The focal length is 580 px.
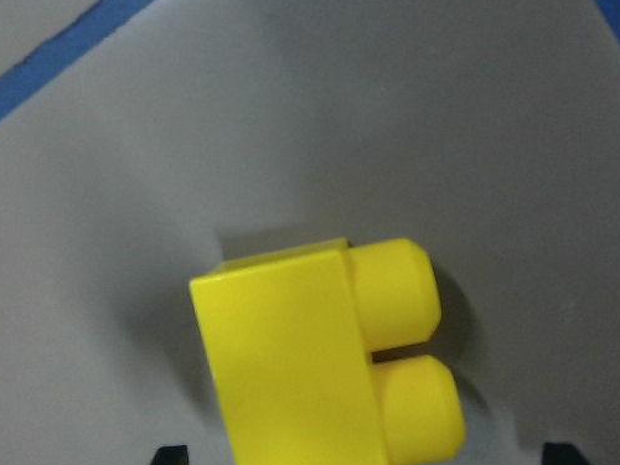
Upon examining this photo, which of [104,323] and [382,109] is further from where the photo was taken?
[104,323]

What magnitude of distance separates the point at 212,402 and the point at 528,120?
0.410ft

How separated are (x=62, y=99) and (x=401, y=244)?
0.353ft

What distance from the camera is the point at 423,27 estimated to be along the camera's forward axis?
156 mm

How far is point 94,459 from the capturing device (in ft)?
0.626

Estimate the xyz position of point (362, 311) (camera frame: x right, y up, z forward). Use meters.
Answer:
(0.013, -0.019, 0.141)

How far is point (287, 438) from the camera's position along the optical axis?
0.144 metres

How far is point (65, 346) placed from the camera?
0.186 metres

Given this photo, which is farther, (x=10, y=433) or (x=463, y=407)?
(x=10, y=433)

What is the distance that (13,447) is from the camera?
0.638ft

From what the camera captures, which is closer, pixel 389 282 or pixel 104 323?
pixel 389 282

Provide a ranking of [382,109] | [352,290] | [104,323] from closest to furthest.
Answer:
[352,290] → [382,109] → [104,323]

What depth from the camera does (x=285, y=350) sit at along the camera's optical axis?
0.141m

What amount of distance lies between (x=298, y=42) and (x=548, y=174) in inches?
3.06

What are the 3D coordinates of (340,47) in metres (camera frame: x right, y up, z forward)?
(0.008, 0.051, 0.160)

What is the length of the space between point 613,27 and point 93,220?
0.511 feet

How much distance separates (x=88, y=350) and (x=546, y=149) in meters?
0.150

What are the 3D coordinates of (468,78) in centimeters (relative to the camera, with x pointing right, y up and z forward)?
(4.3, 4.2, 15.7)

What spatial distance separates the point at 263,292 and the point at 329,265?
0.017 m

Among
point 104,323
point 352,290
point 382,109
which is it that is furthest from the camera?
point 104,323

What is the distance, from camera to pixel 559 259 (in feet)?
0.525

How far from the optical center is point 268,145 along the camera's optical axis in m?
0.167

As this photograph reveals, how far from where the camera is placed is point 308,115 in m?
0.164
